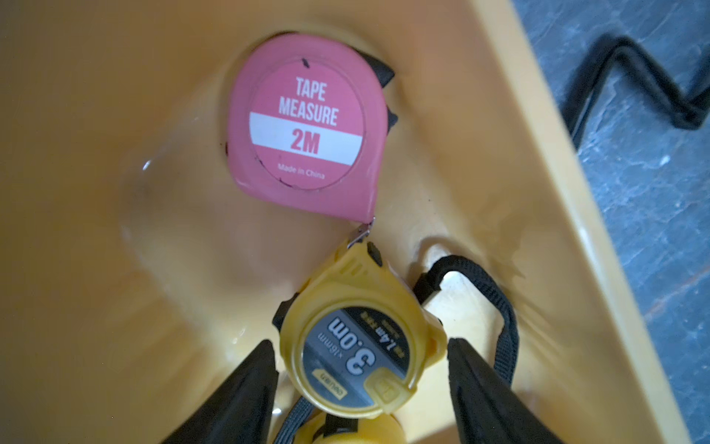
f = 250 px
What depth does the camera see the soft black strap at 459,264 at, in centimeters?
about 11.5 centimeters
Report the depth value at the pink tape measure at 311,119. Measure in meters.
about 0.085 meters
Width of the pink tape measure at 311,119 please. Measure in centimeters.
about 5.6 centimeters
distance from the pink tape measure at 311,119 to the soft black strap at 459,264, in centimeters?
about 8.7 centimeters
